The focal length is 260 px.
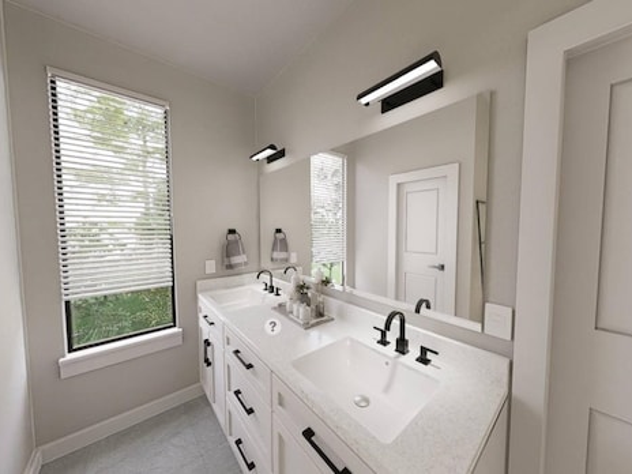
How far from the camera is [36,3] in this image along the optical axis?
1742mm

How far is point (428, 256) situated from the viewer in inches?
44.4

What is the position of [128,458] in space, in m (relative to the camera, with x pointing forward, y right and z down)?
(1.85, -1.18, 1.44)

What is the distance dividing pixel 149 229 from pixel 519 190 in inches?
96.1

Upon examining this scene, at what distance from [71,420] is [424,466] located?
2.43 metres

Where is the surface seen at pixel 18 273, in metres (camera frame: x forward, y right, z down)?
(1.81, -1.75, 0.22)

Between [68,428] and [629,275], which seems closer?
[629,275]

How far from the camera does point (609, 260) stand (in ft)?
2.23

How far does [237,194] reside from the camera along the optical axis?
8.39ft

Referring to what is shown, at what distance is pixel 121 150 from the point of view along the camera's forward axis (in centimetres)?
209

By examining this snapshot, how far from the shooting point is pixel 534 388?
30.9 inches

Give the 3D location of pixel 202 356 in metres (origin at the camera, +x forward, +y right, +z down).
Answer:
(2.36, -0.93, 1.03)

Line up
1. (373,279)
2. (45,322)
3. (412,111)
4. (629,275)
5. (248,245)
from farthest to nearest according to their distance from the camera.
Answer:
(248,245)
(45,322)
(373,279)
(412,111)
(629,275)

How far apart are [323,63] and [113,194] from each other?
5.75ft

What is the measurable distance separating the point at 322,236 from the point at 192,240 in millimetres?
1228

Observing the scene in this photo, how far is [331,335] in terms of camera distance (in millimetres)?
1380

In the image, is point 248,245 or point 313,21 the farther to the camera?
point 248,245

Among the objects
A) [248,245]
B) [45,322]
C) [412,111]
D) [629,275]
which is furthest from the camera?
[248,245]

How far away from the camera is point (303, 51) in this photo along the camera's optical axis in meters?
1.90

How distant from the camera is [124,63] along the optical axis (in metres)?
2.08

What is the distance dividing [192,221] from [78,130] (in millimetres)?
896

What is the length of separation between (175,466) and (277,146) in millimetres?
2368

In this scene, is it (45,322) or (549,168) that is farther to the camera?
(45,322)
